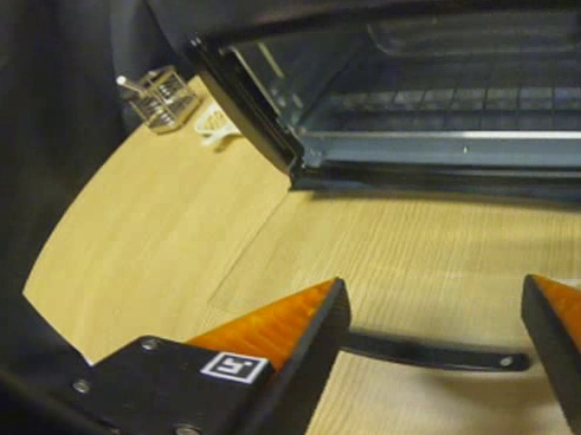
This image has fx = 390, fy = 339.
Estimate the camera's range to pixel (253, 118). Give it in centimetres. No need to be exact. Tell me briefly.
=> Pixel (253, 118) has a depth from the camera of 31 centimetres.
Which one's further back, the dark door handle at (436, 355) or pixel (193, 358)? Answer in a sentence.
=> In this photo, of the dark door handle at (436, 355) and pixel (193, 358), the more distant one is the dark door handle at (436, 355).
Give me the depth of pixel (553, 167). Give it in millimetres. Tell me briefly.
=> Pixel (553, 167) appears at a camera distance of 218 millimetres.
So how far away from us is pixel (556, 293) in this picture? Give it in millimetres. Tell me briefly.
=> The z-distance from the camera to pixel (556, 293) is 107 millimetres.
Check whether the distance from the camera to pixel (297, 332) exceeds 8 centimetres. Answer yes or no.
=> Yes.
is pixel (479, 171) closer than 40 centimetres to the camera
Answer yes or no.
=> Yes.
